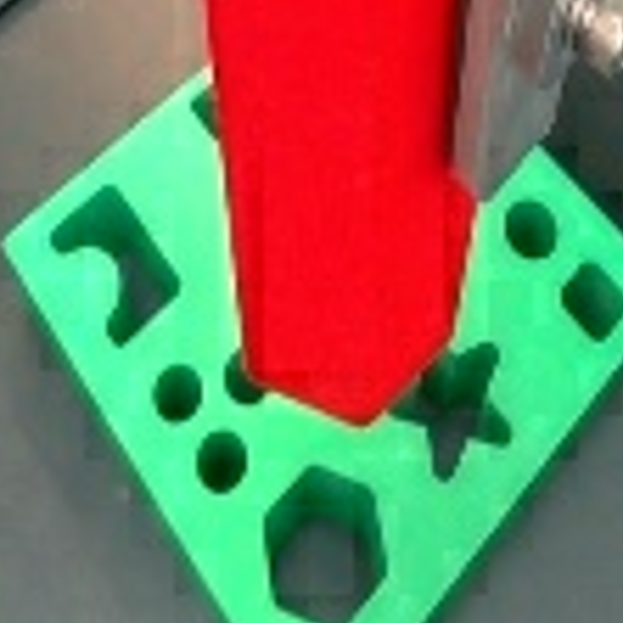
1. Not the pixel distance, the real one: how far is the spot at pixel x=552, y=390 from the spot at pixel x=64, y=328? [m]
about 0.224 metres
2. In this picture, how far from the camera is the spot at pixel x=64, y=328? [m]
about 0.408 metres
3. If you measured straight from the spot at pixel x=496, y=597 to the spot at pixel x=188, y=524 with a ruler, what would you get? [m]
about 0.147 metres
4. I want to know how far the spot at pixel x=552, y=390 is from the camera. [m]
about 0.398 metres
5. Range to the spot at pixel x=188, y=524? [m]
about 0.376 metres
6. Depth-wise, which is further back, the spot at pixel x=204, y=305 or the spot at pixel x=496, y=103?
the spot at pixel x=204, y=305
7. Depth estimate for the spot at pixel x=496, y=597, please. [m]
about 0.415 metres
